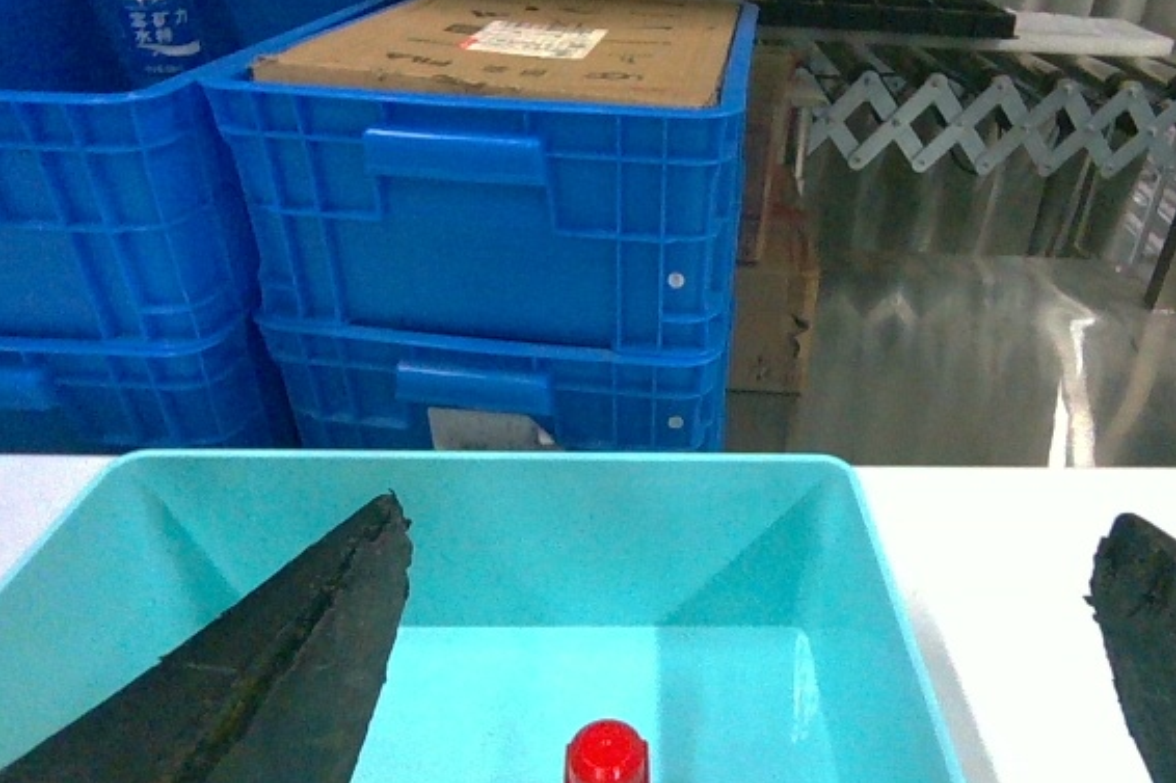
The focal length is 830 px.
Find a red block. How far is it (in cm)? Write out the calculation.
Location: (607, 771)
Endpoints: (566, 769), (649, 769)
Span in the image = 649 - 566 = 83 px
Real span ≈ 2.9 cm
Depth = focal length × real span / span in the image = 830 × 2.9 / 83 = 29.0 cm
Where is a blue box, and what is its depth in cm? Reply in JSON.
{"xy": [788, 582], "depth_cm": 39.1}
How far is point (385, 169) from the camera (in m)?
0.475
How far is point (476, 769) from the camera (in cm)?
34.1
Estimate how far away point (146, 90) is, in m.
0.458
